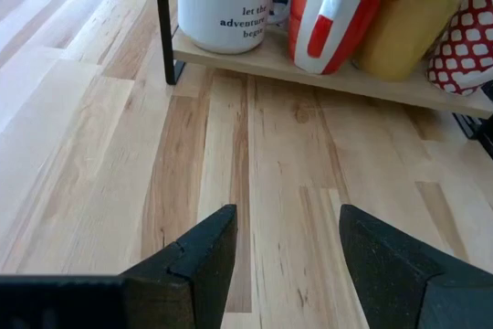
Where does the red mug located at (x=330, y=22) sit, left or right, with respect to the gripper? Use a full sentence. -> Aligning the TCP with the red mug located at (x=330, y=22) requires a shift to the right.
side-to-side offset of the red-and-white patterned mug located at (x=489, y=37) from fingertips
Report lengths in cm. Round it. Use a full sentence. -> Measured sideways from the fingers, the position of the red-and-white patterned mug located at (x=489, y=37) is 22cm right.
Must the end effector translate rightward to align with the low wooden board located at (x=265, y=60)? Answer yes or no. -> No
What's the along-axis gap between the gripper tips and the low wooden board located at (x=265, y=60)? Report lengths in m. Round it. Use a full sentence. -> The low wooden board located at (x=265, y=60) lies ahead of the gripper tips, along the gripper axis, by 0.26m.
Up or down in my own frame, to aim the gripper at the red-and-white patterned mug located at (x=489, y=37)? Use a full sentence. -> To aim directly at the red-and-white patterned mug located at (x=489, y=37), the end effector must shift, in its own frame, up.
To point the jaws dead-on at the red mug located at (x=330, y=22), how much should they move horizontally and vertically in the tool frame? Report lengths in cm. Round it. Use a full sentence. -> To center the red mug located at (x=330, y=22) on the tool axis, the gripper moves 5cm right and 9cm up.
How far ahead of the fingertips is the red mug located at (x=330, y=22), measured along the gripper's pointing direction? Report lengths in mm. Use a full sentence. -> The forward offset of the red mug located at (x=330, y=22) from the gripper's fingertips along the gripper's pointing direction is 209mm.
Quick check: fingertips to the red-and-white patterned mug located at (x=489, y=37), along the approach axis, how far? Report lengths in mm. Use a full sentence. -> Measured along the approach axis, the fingertips are short of the red-and-white patterned mug located at (x=489, y=37) by 240mm.
